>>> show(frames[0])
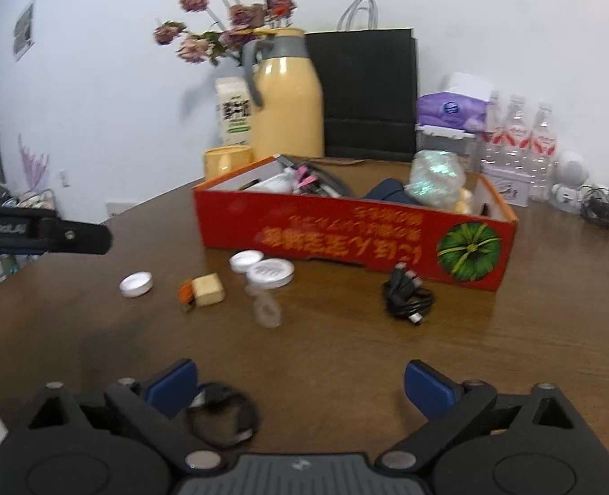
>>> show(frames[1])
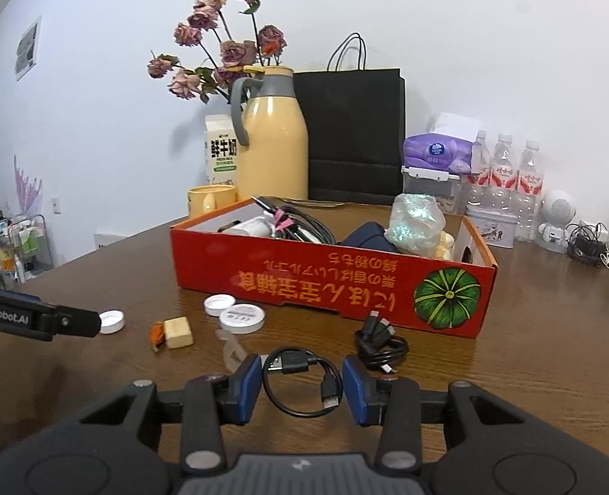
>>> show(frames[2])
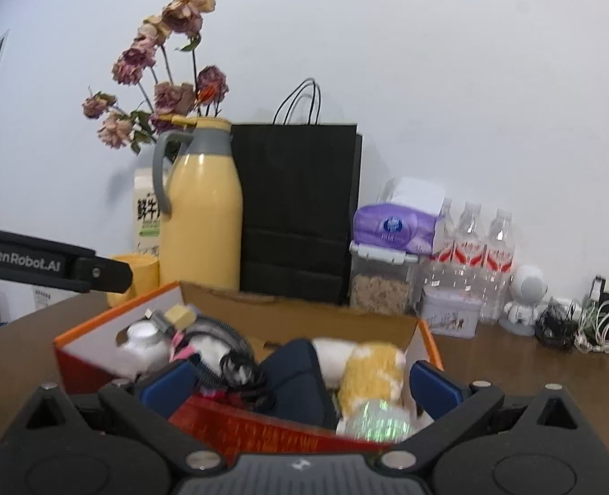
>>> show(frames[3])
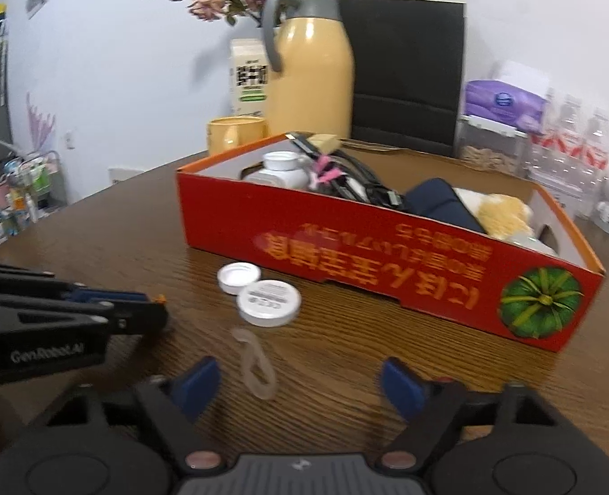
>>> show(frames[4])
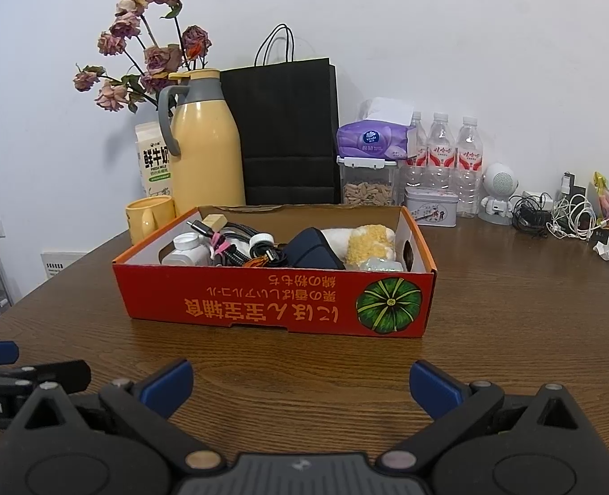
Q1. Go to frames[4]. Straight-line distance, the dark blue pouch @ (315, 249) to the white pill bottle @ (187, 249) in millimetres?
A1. around 141 millimetres

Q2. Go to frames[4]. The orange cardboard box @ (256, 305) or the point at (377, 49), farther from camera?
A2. the point at (377, 49)

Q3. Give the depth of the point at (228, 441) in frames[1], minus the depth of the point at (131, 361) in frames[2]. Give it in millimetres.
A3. -75 millimetres

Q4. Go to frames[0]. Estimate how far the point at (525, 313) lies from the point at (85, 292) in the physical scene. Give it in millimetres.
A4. around 430 millimetres

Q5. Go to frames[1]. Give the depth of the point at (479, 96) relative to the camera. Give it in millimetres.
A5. around 607 millimetres

